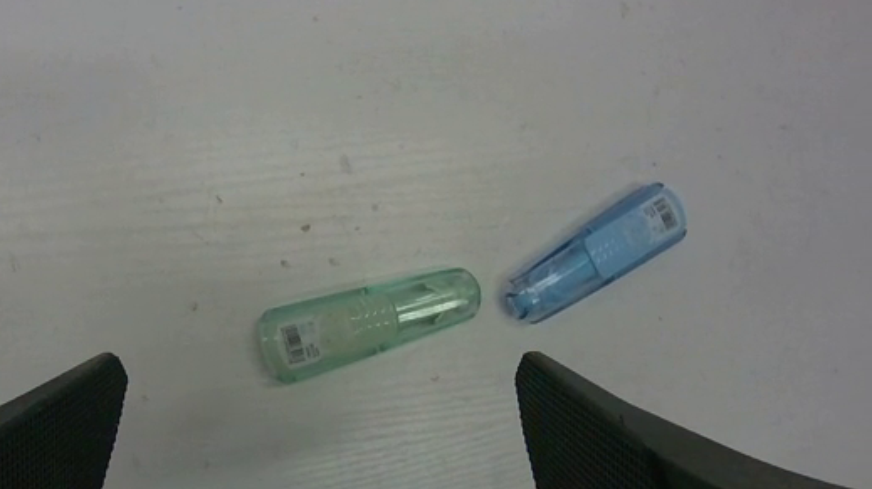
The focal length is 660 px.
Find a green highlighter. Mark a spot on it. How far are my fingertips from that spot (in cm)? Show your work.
Where the fingertips would meet: at (312, 404), depth ≈ 14.8 cm
Green highlighter: at (313, 336), depth ≈ 22.9 cm
Ahead = object depth − fingertip depth = 22.9 − 14.8 = 8.1 cm
Right of the fingertips ≈ -0.4 cm
Down from the fingertips ≈ -1.0 cm
Total distance = √(ahead² + right² + down²) = √(8.1² + (-0.4)² + (-1.0)²) = 8.2 cm
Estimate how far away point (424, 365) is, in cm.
25.1
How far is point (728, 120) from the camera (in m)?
0.290
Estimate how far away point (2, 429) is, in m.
0.102
